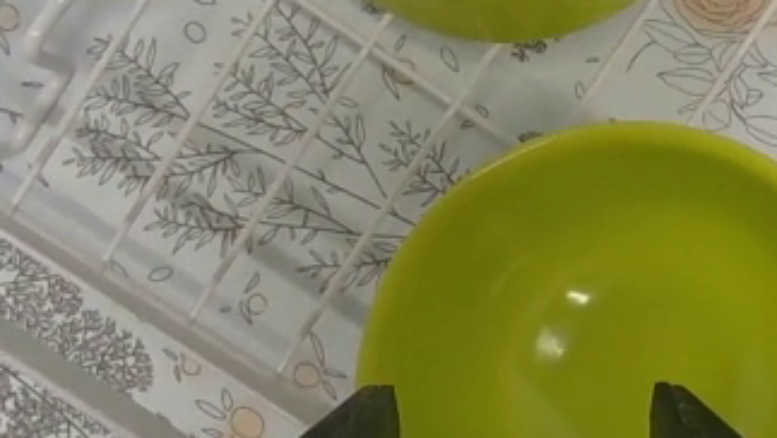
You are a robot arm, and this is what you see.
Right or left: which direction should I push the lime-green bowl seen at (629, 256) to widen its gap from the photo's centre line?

right

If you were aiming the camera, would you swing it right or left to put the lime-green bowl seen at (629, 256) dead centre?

right

